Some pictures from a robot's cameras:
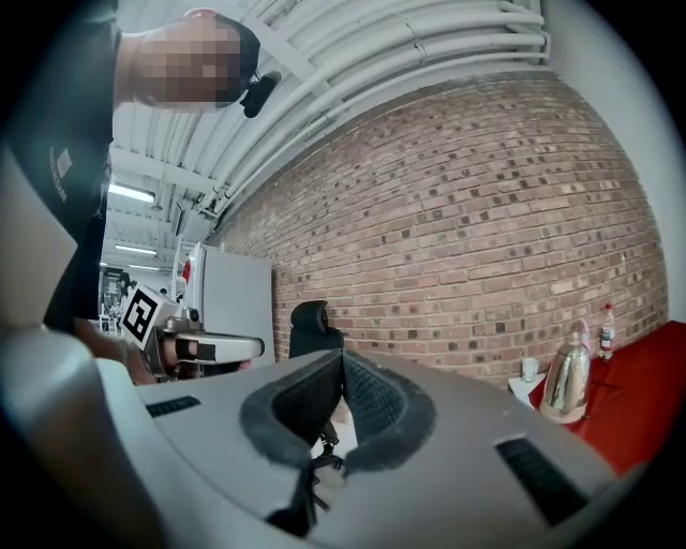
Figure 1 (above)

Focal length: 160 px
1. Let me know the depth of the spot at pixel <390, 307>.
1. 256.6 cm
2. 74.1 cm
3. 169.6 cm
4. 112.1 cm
2. 74.1 cm
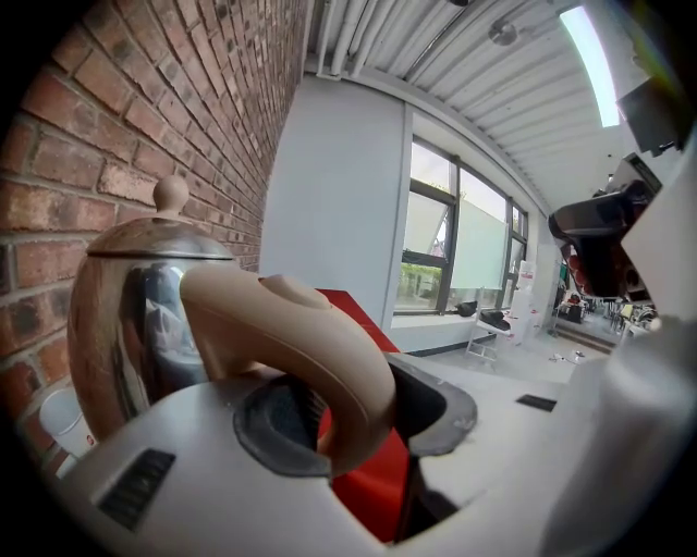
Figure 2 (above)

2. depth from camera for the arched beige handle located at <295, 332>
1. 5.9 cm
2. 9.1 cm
1. 5.9 cm
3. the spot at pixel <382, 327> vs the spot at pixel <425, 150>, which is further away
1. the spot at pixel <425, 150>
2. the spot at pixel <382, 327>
1. the spot at pixel <425, 150>
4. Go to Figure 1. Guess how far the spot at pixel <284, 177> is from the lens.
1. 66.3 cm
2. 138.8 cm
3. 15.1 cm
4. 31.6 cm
2. 138.8 cm
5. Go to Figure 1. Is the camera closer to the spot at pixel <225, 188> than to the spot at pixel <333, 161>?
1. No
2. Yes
1. No
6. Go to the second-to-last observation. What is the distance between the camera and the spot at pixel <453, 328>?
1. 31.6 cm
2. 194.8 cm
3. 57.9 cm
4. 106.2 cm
3. 57.9 cm
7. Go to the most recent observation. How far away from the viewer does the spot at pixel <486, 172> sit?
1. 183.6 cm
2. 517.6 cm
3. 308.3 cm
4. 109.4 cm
1. 183.6 cm
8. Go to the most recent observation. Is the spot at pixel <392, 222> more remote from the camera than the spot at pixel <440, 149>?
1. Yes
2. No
2. No
